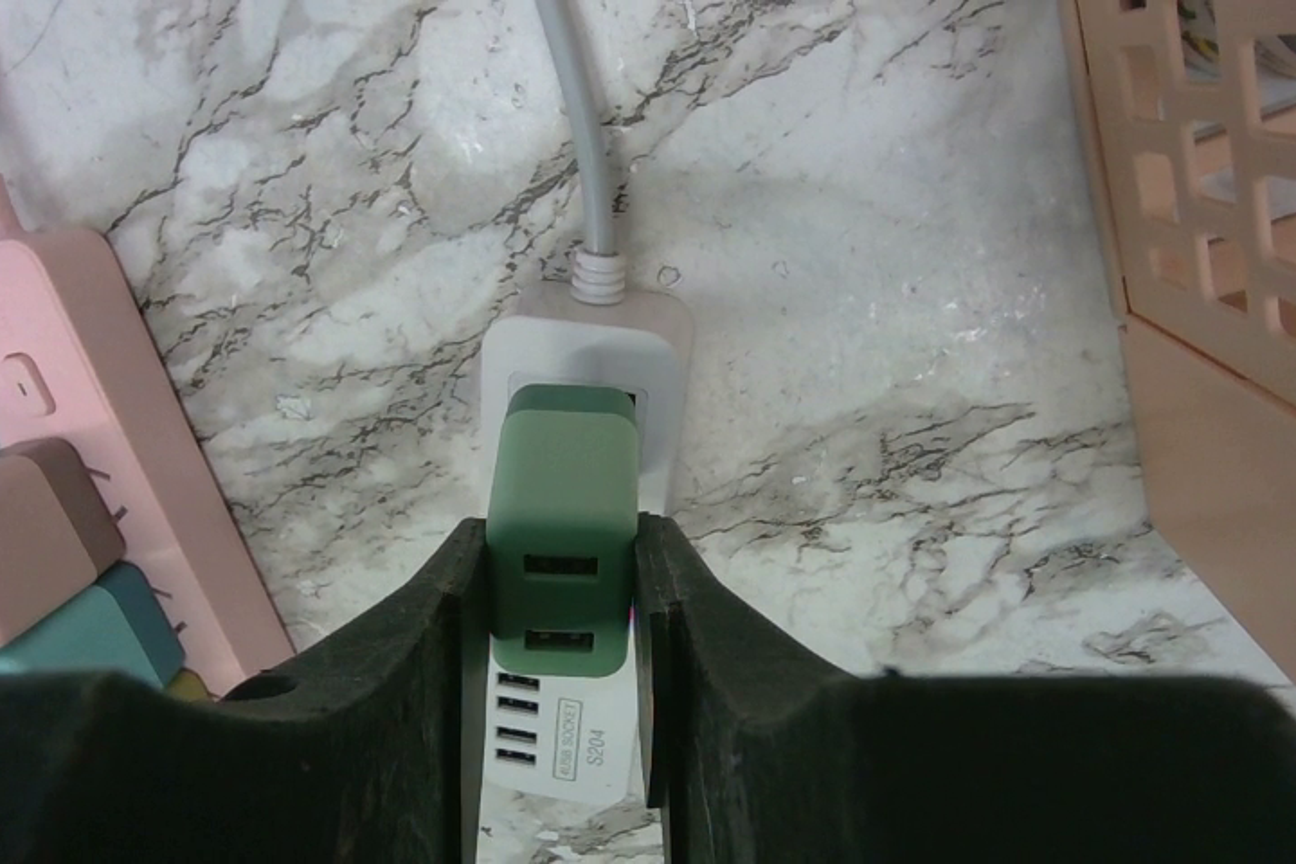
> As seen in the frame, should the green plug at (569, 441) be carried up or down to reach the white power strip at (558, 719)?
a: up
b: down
b
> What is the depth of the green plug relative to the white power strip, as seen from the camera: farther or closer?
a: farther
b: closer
b
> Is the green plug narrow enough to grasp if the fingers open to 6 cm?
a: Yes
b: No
a
